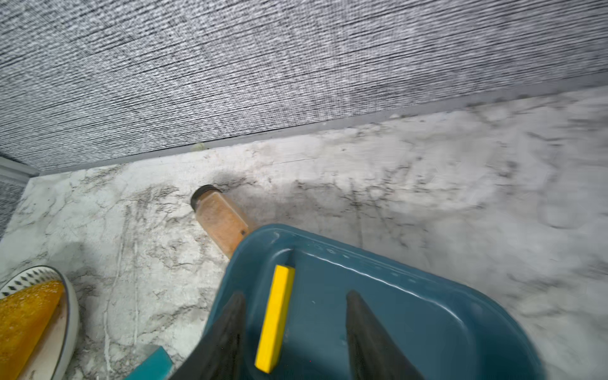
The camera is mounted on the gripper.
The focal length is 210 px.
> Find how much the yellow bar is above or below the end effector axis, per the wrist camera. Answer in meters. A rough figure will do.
Roughly 0.12 m down.
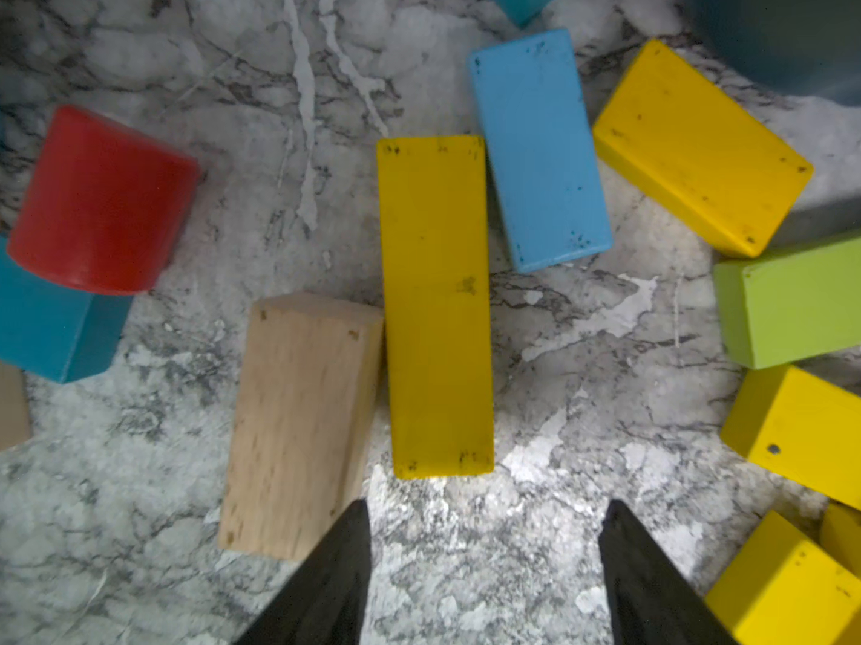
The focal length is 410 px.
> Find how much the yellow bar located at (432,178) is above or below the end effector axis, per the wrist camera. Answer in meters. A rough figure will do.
Roughly 0.06 m up.
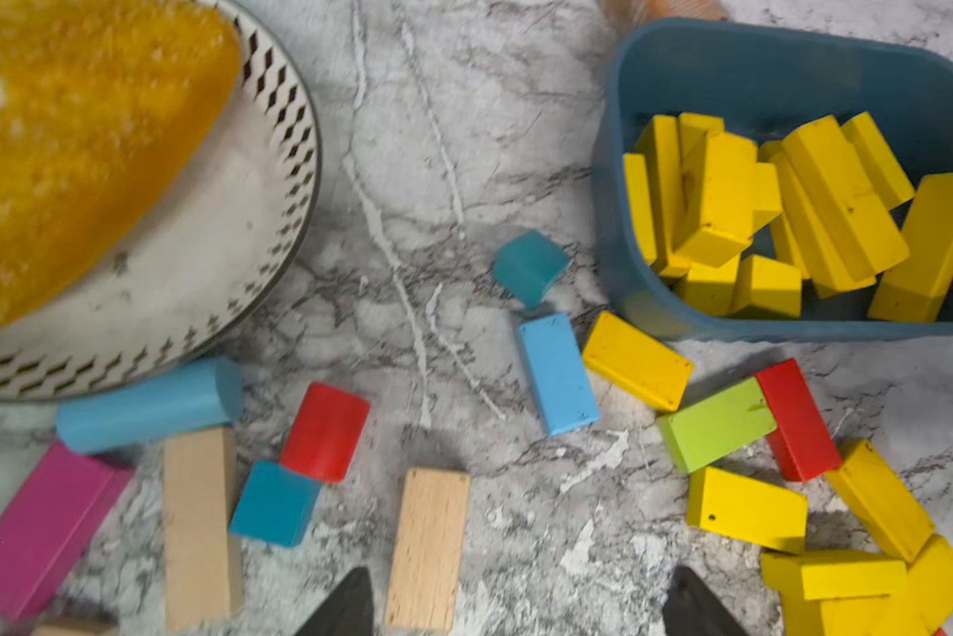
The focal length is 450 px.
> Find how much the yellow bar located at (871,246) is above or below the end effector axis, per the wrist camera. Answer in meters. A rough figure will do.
Roughly 0.02 m up.
